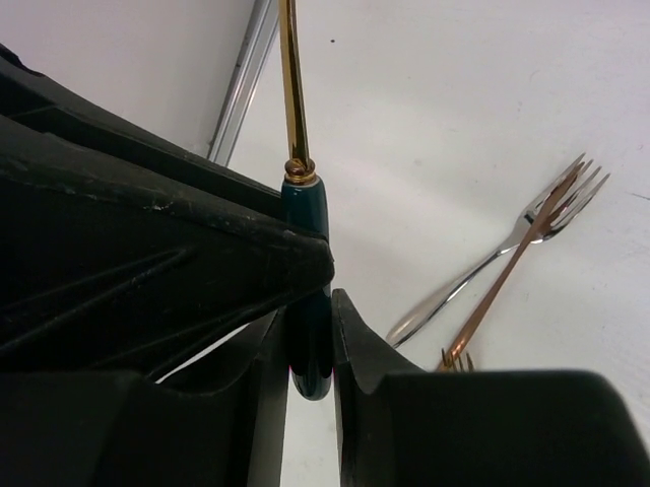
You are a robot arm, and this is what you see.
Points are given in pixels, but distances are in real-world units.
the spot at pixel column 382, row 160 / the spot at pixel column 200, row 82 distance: 351 mm.
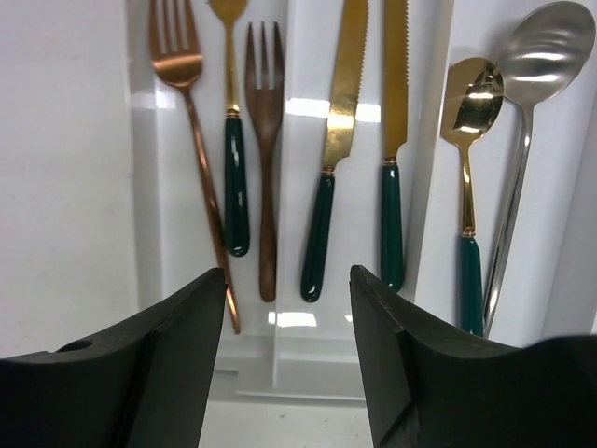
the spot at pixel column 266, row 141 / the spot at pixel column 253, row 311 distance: 111 mm.
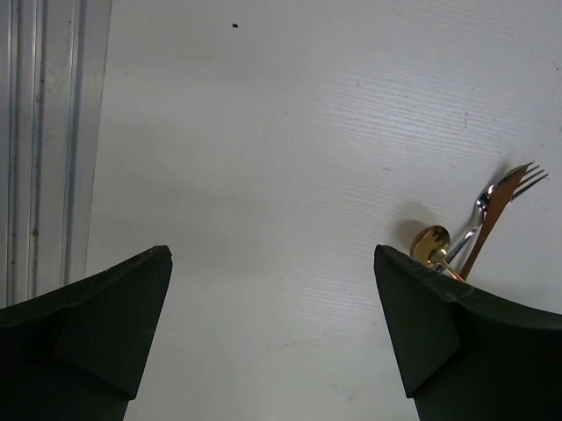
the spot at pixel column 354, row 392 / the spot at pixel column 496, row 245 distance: 207 mm.
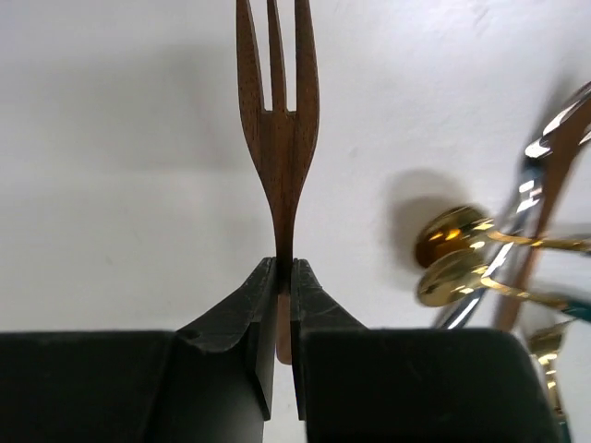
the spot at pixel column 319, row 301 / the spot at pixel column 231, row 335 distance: 30 mm.
